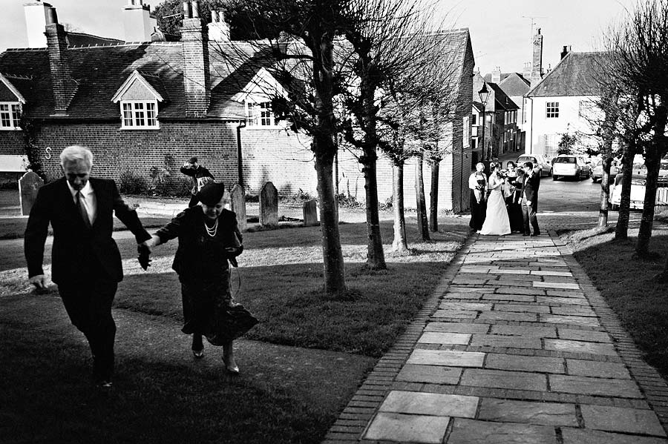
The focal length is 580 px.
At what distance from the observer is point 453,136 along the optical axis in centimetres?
1750

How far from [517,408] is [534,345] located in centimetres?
189

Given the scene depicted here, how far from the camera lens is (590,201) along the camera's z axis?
28.6 m

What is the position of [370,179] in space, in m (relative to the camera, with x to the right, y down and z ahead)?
(0.68, -0.78, 10.66)

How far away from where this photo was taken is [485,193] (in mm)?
16906

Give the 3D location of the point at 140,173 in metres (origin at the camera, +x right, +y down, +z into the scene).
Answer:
(-8.96, -2.24, 26.70)

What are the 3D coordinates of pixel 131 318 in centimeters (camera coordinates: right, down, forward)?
(-274, 130, 779)

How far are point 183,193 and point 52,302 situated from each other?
1798 centimetres

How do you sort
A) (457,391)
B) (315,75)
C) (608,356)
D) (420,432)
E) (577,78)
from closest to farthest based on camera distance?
1. (420,432)
2. (457,391)
3. (608,356)
4. (315,75)
5. (577,78)

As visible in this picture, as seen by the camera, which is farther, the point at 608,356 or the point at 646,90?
the point at 646,90

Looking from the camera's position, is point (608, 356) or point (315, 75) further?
point (315, 75)

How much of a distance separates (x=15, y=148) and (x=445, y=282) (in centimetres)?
2530

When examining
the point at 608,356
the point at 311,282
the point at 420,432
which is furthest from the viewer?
the point at 311,282

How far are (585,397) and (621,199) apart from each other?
10.1 metres

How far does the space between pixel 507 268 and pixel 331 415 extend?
758cm

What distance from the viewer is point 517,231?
1706cm

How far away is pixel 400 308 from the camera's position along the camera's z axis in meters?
8.19

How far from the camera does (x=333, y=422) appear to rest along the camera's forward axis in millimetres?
4777

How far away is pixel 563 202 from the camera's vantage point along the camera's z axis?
28.0m

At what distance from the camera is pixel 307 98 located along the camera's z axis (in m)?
7.80

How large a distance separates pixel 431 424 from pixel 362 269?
6166 mm

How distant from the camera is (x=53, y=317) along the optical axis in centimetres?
773

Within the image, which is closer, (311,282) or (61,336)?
(61,336)
